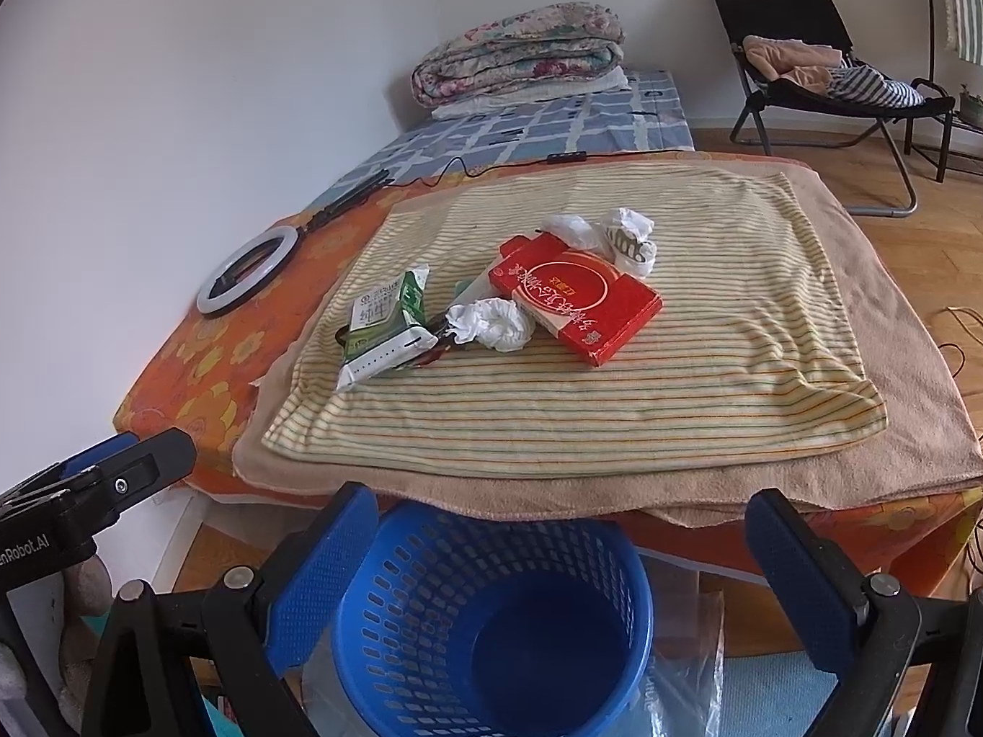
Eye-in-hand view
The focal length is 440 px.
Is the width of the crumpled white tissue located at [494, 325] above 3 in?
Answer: Nope
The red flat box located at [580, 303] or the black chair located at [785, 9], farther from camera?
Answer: The black chair
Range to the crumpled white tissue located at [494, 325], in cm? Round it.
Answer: 36 cm
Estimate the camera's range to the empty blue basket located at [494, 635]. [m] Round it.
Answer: 0.47 m
